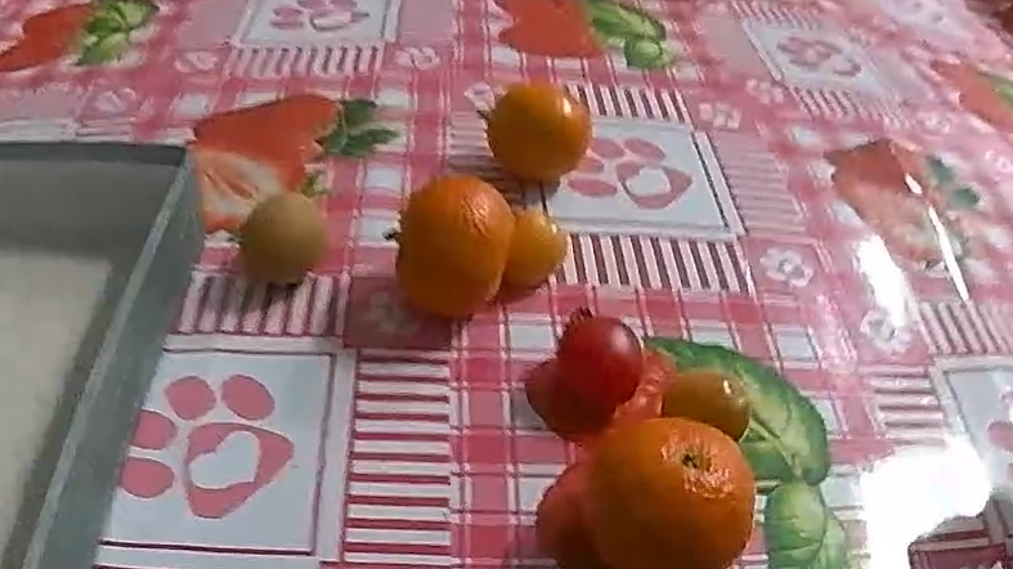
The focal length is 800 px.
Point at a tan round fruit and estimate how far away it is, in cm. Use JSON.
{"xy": [281, 241], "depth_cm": 21.8}
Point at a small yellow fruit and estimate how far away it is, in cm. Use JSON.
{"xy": [538, 247], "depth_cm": 22.9}
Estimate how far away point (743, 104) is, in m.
0.320
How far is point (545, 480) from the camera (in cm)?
19.6
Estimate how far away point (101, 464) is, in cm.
16.7
